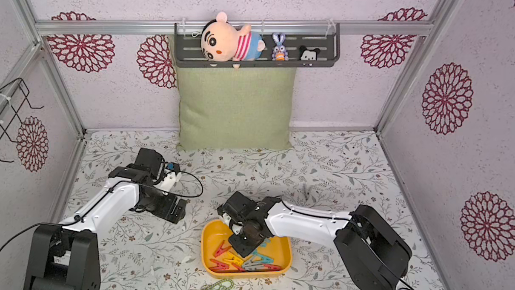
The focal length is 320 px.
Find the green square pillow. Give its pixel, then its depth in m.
(221, 108), 1.027 m
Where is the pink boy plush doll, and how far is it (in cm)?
(222, 42), 85.8 cm
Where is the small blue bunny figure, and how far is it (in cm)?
(280, 53), 91.8 cm
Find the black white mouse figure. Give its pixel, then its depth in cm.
(307, 56), 93.5 cm
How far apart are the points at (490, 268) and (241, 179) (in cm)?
70.3
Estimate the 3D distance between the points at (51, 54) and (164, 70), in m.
0.360
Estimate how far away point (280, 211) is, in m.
0.650
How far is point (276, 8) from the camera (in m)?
0.937
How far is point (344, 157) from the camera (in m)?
1.159
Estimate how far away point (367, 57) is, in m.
1.075
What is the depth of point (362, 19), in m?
0.969
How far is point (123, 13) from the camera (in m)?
0.939
